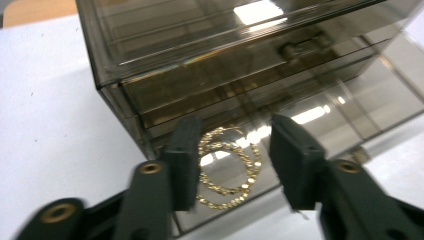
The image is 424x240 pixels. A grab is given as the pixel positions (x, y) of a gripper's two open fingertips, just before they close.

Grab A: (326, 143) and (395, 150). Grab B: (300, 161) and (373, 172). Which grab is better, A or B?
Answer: B

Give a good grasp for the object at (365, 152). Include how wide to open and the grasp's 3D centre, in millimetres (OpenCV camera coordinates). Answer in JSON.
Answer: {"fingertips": [[334, 148], [338, 184]], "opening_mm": 29, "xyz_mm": [95, 35, 165]}

